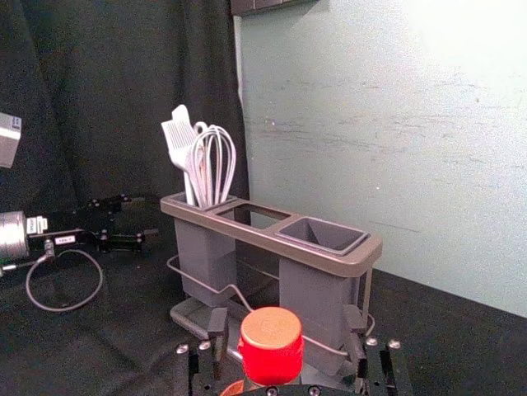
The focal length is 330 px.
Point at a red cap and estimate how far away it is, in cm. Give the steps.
Location: (271, 340)
Endpoints: (238, 346), (303, 346)
Span in pixels = 303 - 238 = 65 px
Real span: about 3.0 cm
Distance = focal length * real span / span in pixels = 330 * 3.0 / 65 = 15.2 cm
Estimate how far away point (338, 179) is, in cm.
85.3
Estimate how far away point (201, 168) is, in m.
0.346
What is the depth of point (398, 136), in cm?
72.6
